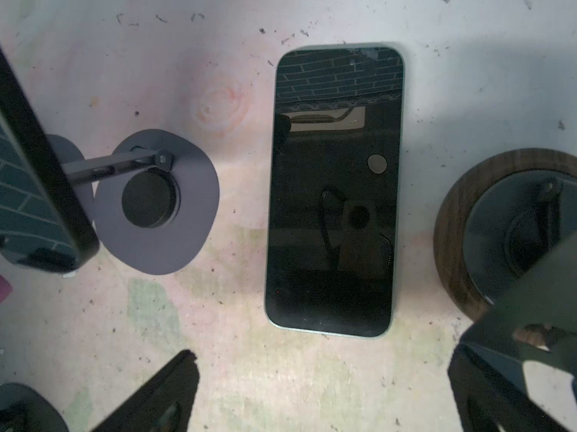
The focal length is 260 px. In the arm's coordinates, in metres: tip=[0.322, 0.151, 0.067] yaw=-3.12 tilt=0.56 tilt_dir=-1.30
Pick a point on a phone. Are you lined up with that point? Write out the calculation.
Phone: pixel (332, 239)
Going straight down, the gripper lands at: (330, 317)
Error right in the image ≈ 0.002 m
Error up in the image ≈ 0.040 m
Image right, in the arm's axes = (cos(yaw), sin(yaw)) = (cos(-3.12), sin(-3.12)) = (-1.000, -0.022)
Image up, in the arm's axes = (-sin(yaw), cos(yaw)) = (0.022, -1.000)
Move = error right · image right + error up · image up = 0.002 · (-1.000, -0.022) + 0.040 · (0.022, -1.000) = (-0.001, -0.040) m
New position = tip + move = (0.322, 0.151) + (-0.001, -0.040) = (0.321, 0.111) m
Length of the move = √((-0.001)² + (-0.040)²) = 0.040 m
Lined up (within 0.02 m)? 0.040 ≥ 0.02, so no
